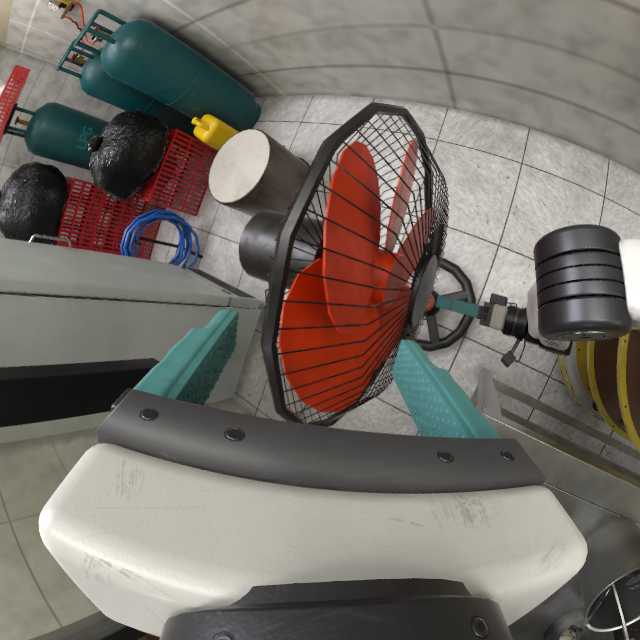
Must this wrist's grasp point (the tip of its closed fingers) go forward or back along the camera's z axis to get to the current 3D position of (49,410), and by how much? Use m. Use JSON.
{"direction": "forward", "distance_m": 0.099}

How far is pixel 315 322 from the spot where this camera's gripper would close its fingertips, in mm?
169

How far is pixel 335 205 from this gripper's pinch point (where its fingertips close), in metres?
0.146

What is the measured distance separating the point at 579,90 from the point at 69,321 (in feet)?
6.454

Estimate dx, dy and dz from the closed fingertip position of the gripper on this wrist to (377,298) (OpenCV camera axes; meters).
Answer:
(0.079, -0.043, 0.235)

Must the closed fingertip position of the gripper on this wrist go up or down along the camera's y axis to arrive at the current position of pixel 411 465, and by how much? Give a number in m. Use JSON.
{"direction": "down", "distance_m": 0.019}

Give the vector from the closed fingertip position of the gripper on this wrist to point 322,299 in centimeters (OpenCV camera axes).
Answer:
(0.4, -3.7, 17.0)

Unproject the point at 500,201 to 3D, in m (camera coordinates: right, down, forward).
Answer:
(0.786, -0.516, 1.155)

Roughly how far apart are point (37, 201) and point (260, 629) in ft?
7.747

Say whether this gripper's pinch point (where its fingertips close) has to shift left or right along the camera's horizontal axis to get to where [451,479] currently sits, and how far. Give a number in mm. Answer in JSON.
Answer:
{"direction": "right", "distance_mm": 31}

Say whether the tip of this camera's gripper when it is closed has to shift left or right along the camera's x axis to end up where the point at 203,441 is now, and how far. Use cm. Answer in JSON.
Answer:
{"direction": "left", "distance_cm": 2.3}

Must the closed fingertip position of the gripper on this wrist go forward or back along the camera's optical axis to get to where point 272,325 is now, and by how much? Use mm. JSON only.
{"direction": "forward", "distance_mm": 71}

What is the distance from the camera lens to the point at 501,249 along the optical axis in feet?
3.810

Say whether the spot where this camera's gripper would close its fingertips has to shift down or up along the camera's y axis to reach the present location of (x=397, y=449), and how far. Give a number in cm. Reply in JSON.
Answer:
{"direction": "down", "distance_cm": 1.7}

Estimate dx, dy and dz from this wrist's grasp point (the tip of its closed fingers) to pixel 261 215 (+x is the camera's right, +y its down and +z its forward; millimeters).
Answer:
(-96, -187, 313)

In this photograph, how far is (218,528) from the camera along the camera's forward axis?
0.040 m

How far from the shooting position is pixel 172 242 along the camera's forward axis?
2.187m

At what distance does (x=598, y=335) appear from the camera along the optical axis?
0.211 meters

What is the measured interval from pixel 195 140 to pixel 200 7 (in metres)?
0.957

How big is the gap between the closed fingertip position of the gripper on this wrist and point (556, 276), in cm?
22.1
